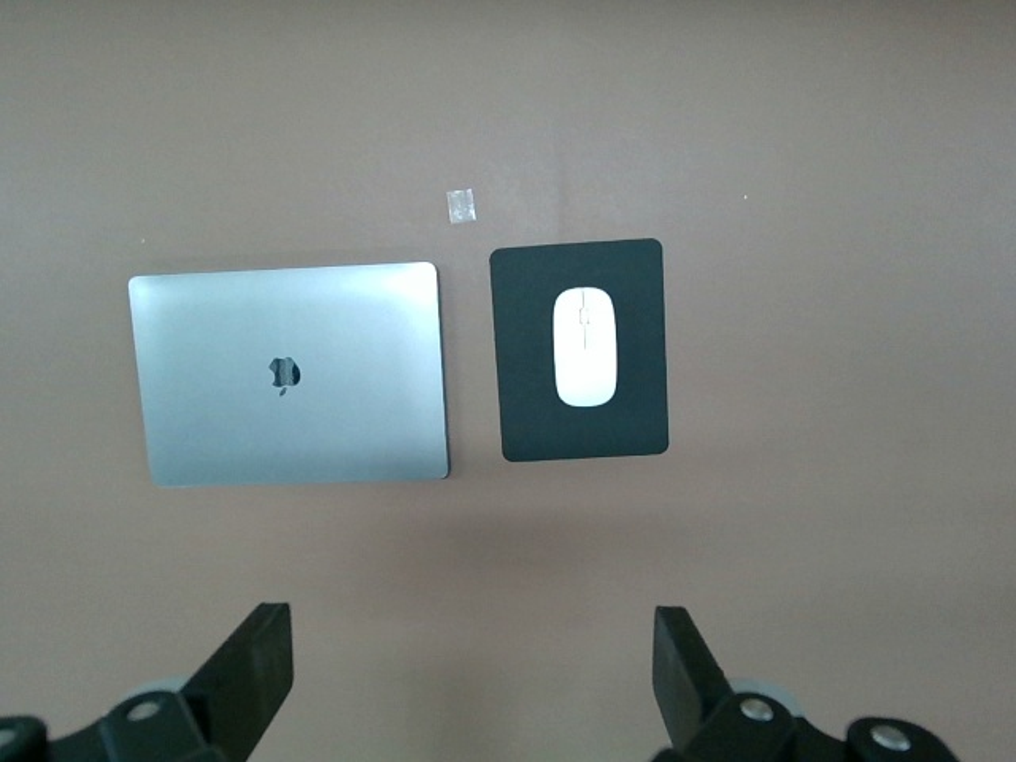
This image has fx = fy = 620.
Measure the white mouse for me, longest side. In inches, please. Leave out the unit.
4.5
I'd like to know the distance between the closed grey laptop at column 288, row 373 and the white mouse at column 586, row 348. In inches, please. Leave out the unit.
11.4
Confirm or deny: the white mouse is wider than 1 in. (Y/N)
Y
